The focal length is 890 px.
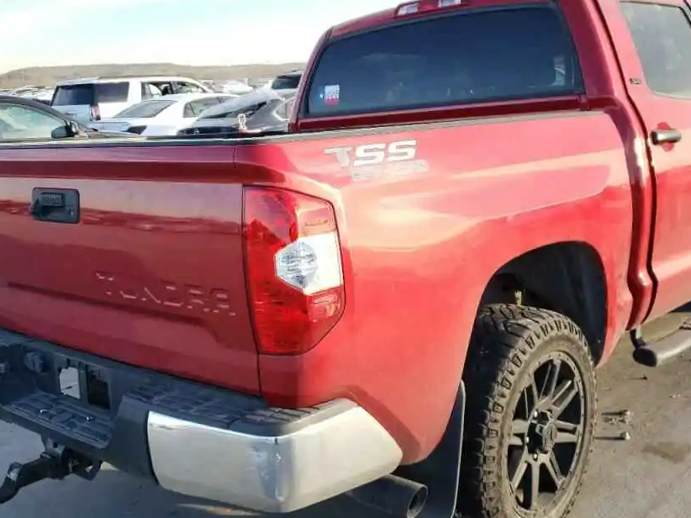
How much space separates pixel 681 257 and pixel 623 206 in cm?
65

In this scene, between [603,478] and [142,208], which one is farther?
[603,478]

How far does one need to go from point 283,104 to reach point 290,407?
12.1m

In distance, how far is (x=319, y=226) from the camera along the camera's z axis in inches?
87.5

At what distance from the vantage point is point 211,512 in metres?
3.44

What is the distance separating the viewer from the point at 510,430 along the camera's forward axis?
285 centimetres

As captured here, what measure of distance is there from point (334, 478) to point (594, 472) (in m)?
1.72

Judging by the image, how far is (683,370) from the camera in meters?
4.80

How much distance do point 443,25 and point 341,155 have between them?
1947mm

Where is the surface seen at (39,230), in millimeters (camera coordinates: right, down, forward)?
(-996, -92, 2875)

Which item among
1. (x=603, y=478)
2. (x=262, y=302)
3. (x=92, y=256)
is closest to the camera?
(x=262, y=302)

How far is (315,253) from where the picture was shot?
222 cm

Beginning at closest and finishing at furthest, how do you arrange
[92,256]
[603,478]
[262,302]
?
[262,302] → [92,256] → [603,478]

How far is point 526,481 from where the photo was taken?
3.04m

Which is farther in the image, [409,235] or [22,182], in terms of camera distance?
[22,182]

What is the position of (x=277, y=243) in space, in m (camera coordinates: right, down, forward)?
(-0.17, -0.04, 2.19)

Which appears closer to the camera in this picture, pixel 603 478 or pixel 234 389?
pixel 234 389

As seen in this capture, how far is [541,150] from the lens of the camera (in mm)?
3003

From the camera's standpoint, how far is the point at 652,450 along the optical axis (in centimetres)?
381

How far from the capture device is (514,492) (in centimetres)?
293

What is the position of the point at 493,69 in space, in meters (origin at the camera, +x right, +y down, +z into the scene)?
(0.64, -0.83, 3.88)

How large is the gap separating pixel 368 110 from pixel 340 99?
25 centimetres

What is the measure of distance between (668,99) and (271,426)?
2.48 meters
